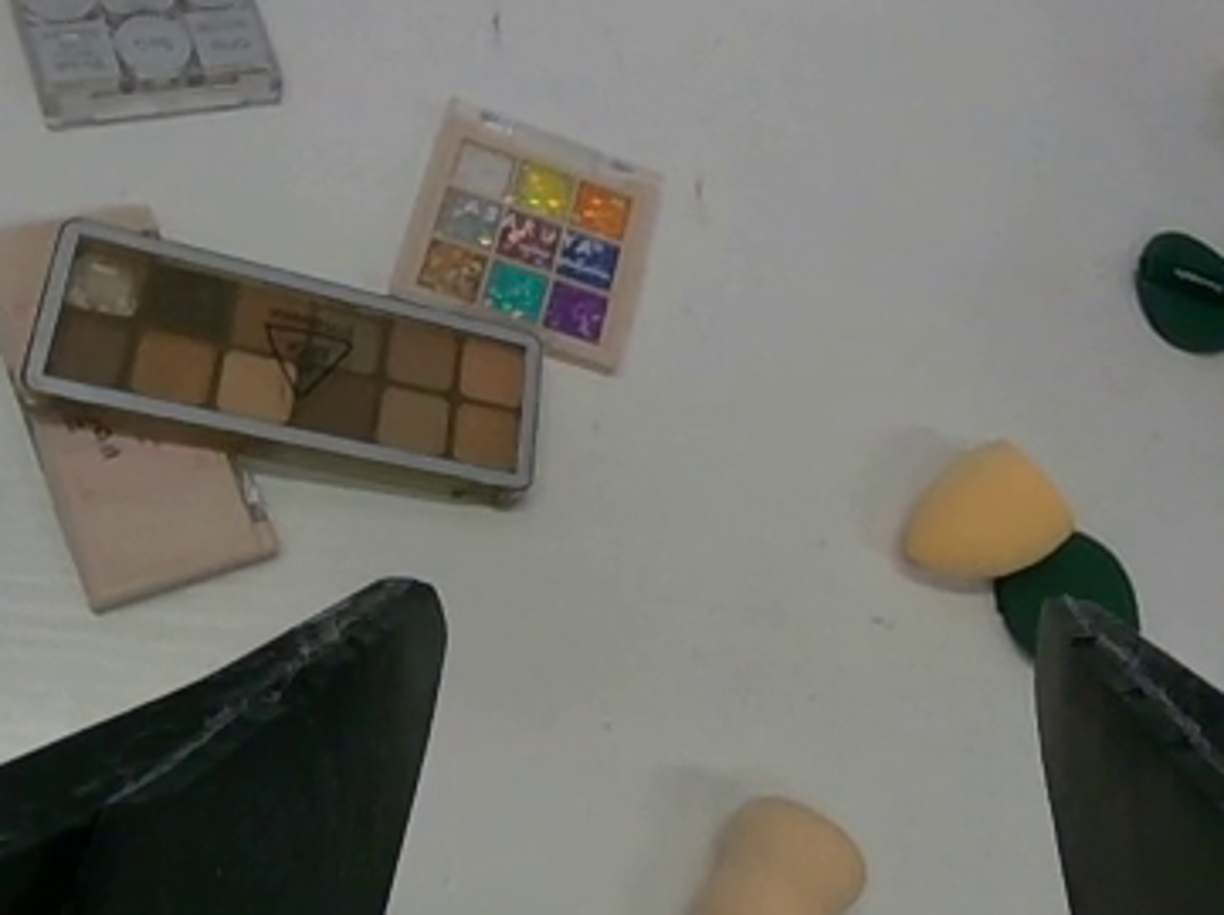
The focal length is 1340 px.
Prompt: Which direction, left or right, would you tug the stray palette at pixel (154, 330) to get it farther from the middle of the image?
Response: left

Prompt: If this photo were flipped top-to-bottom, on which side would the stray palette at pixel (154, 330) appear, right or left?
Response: left

